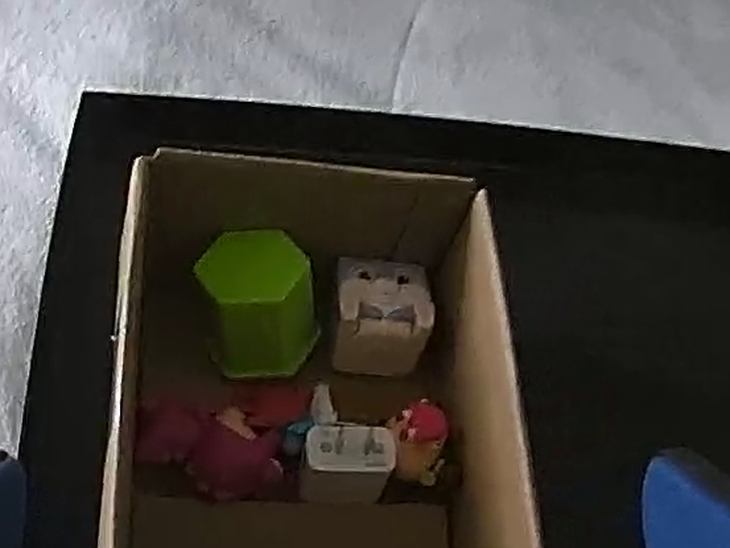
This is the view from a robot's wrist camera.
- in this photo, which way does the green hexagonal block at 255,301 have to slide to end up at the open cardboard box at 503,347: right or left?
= right
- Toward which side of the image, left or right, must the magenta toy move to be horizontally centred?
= right
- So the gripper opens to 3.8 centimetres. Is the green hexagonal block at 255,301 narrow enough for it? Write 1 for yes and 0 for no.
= 0
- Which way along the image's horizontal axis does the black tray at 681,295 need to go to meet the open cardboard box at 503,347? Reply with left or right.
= left
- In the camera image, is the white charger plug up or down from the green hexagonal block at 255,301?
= down
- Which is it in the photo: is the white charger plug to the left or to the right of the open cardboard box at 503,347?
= left
